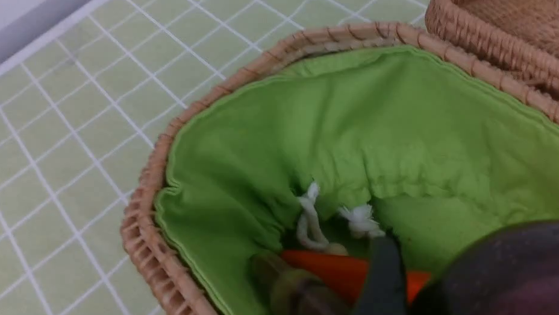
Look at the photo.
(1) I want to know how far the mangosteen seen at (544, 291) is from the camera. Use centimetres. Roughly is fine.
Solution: Approximately 8 centimeters.
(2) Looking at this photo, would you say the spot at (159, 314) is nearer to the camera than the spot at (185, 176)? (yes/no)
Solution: No.
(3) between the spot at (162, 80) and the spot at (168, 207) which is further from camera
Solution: The spot at (162, 80).
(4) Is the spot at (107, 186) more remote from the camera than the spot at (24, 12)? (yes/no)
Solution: No.
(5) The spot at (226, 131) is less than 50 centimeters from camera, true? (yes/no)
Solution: Yes.
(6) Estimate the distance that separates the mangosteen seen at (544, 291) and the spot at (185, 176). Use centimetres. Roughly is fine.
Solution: Approximately 20 centimeters.
